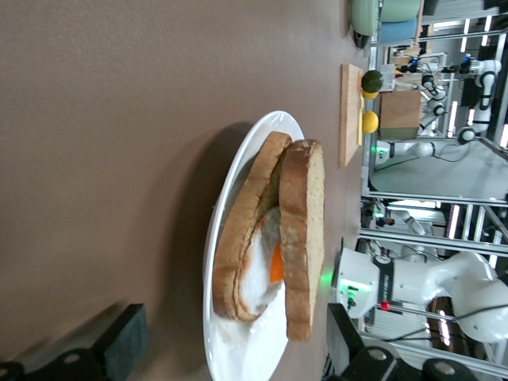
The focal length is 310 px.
To avoid the egg slice near (262, 274), the gripper should sidestep left.
best vertical move in the frame to get closer to the plate near (244, 351): down
In image terms, the vertical direction the plate near (244, 351) must move to reach the egg slice near (262, 274) is up.
